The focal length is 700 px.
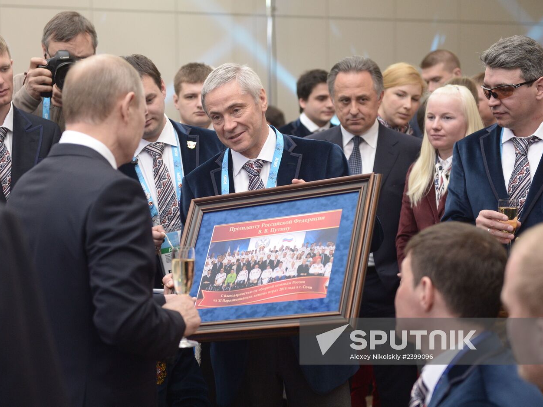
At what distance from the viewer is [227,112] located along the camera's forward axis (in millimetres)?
2982

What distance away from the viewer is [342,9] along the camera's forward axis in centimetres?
845

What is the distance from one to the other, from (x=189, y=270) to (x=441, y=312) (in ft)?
2.66

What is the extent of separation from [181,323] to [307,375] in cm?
84

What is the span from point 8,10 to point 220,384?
19.0 feet

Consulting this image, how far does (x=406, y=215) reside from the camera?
3712 millimetres

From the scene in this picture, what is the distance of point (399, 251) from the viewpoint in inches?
144

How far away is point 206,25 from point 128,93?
6.29 metres

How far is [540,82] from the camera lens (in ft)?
9.76

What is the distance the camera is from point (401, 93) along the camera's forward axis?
514 centimetres

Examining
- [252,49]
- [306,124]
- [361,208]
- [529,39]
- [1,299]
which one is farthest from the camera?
[252,49]

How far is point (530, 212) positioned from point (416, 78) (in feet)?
8.21

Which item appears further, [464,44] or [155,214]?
[464,44]

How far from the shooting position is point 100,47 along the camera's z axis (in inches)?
297

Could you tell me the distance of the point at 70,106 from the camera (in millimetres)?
2023

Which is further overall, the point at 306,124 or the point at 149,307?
the point at 306,124

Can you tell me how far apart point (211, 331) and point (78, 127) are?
2.83 feet

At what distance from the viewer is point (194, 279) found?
2.69m

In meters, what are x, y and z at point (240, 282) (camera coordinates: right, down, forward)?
(-0.11, 0.29, 2.57)

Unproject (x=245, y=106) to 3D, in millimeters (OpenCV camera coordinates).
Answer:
(-112, -415, 2989)

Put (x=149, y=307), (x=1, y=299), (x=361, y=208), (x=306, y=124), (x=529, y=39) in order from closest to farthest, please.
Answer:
1. (x=1, y=299)
2. (x=149, y=307)
3. (x=361, y=208)
4. (x=529, y=39)
5. (x=306, y=124)

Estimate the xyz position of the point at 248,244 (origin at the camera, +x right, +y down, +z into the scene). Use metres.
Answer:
(-0.09, 0.15, 2.66)

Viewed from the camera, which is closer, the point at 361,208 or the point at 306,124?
the point at 361,208
